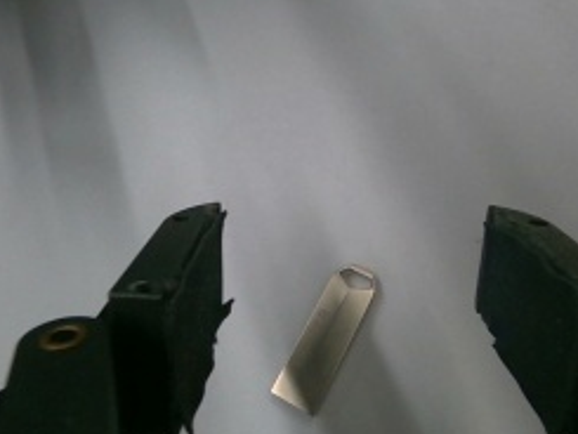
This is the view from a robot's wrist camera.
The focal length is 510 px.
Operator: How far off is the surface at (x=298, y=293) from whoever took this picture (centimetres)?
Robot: 14.0
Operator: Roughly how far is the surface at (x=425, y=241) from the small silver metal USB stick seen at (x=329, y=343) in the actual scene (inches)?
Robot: 1.5
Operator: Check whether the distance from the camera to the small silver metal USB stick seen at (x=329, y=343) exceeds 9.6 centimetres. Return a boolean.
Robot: True
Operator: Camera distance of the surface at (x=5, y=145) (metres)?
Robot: 0.173
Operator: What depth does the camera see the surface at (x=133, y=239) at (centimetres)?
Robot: 15.3
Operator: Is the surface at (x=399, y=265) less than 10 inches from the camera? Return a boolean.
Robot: True
